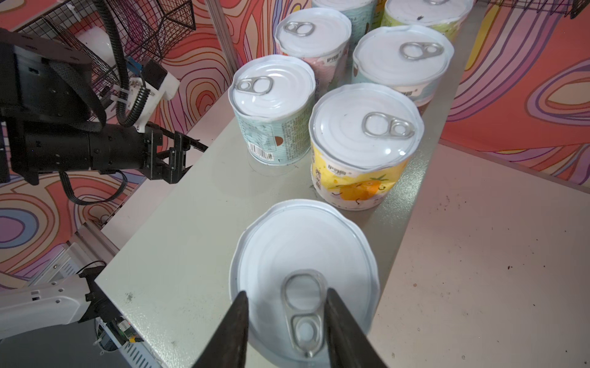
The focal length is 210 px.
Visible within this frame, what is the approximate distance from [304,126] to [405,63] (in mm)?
93

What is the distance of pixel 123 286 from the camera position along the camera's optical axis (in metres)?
0.176

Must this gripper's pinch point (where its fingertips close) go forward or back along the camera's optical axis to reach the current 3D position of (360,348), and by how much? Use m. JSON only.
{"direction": "back", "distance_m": 0.033}

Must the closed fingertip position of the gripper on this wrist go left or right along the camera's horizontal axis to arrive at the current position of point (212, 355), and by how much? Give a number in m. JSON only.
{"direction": "left", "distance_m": 0.019}

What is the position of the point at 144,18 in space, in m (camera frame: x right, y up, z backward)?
(-0.371, 0.417, -0.556)

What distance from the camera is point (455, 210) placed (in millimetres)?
506

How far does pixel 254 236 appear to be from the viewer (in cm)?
11.4

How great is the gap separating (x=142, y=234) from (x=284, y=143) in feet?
0.513

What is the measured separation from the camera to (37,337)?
50.6 centimetres

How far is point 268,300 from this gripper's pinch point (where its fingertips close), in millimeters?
6

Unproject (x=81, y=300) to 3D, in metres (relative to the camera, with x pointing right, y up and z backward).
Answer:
(-0.354, -0.193, -0.363)

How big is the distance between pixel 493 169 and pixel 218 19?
3.109 ft

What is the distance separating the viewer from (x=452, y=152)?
1.897 ft

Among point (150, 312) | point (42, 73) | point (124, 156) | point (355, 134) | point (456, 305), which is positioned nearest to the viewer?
point (355, 134)

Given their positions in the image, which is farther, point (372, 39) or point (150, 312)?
point (372, 39)

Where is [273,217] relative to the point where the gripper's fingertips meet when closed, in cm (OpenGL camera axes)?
(-0.5, 3.2, -2.4)

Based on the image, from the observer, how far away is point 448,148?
584mm

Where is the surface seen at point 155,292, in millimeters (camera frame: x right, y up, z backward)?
(-104, -84, -171)

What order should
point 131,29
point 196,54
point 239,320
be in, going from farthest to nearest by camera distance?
point 196,54
point 131,29
point 239,320

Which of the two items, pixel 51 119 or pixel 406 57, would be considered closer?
pixel 406 57

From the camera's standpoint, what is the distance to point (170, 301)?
166 mm

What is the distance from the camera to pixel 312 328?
0.278ft

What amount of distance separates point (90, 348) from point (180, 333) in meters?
0.558

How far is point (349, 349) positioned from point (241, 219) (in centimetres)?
14.1

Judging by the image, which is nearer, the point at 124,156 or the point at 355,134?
the point at 355,134

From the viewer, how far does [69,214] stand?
593 mm

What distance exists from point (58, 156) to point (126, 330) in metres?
0.430
